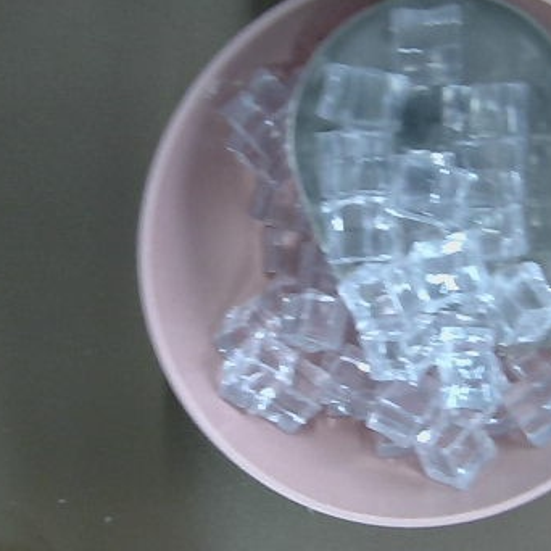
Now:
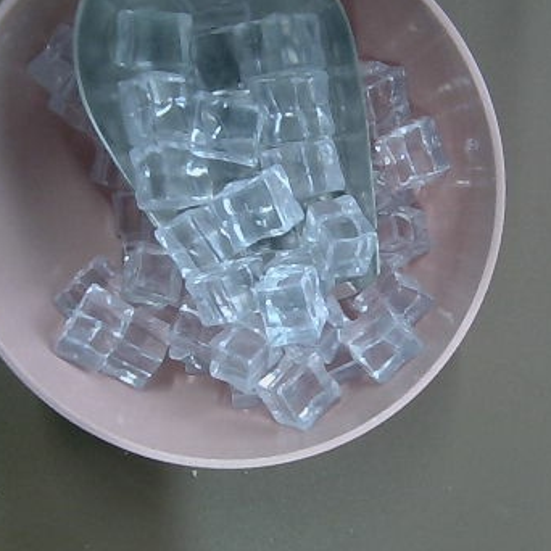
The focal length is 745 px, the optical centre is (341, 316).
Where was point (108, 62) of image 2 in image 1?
[310, 112]
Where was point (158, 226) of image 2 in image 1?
[340, 279]
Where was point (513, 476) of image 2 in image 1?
out of view
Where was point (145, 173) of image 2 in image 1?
[335, 225]
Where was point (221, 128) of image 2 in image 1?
[420, 188]
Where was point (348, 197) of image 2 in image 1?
[532, 264]
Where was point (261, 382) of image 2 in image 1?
[418, 438]
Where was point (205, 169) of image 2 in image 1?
[393, 225]
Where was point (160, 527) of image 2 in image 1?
out of view
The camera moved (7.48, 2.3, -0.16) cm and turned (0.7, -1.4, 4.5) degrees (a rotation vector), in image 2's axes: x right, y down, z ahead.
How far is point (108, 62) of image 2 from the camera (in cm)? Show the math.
In image 1: (310, 112)
Lens distortion: small
With the camera's turn undone = (310, 112) rotated by (-0.7, 1.4, -4.5) degrees = (313, 124)
Disparity in x = 313 - 108 = 205 px
Pixels from centre = 313 - 341 = -28 px
Depth = (focal length × move right - pixels from centre × move ahead) / disparity = (745 × 7.48 - (-28) × (-0.16)) / 205 = (5572.6 - 4.48) / 205 = 5568.12 / 205 = 27.2 cm
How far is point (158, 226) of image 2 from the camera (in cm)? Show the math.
In image 1: (340, 279)
Lens distortion: small
With the camera's turn undone = (340, 279) rotated by (-0.7, 1.4, -4.5) degrees = (356, 288)
Disparity in x = 356 - 158 = 198 px
Pixels from centre = 356 - 341 = 15 px
Depth = (focal length × move right - pixels from centre × move ahead) / disparity = (745 × 7.48 - 15 × (-0.16)) / 198 = (5572.6 - (-2.4)) / 198 = 5575 / 198 = 28.2 cm
